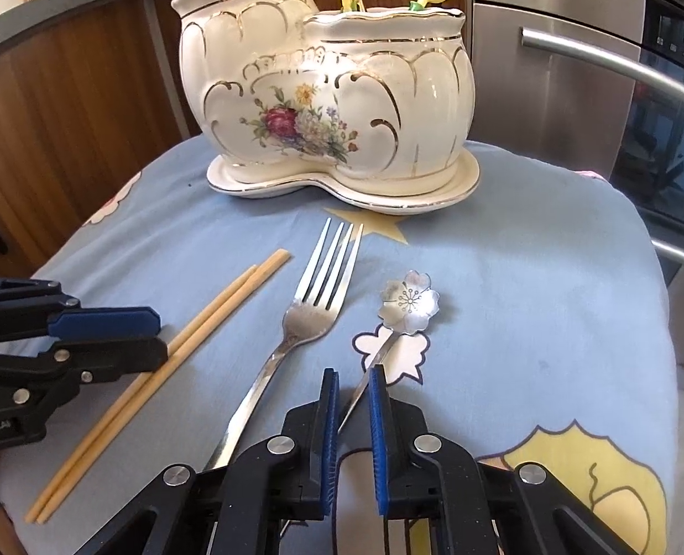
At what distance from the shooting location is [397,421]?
89 mm

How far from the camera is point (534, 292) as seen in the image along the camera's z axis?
0.480 ft

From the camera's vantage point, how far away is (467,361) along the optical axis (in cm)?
12.7

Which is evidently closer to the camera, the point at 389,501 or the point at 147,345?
the point at 389,501

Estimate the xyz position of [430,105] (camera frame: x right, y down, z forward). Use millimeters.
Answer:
(38, -77, 134)

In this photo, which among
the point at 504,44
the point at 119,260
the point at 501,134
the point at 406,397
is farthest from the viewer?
the point at 501,134

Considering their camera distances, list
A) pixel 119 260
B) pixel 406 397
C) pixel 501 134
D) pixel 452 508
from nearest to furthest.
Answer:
pixel 452 508, pixel 406 397, pixel 119 260, pixel 501 134

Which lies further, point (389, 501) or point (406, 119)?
point (406, 119)

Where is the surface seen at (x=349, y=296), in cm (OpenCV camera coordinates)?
(0.3, 0.9, 15.9)

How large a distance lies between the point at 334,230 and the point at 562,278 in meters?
0.127

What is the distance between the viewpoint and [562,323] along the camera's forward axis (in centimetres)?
13.2

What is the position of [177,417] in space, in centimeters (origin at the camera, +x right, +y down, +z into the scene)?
(-6.9, 5.7, 12.1)

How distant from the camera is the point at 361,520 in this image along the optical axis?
9.0 cm

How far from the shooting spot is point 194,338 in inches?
5.73

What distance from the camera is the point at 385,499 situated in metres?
0.064

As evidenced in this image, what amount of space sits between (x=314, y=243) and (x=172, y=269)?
87 millimetres

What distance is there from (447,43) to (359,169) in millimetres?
78

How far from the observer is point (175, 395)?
0.422 ft

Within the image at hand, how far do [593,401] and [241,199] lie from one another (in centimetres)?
23.0

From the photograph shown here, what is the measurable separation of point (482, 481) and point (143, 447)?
128mm

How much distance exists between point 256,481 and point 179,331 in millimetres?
110

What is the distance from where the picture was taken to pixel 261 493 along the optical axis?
0.060m

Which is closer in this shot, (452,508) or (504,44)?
(452,508)
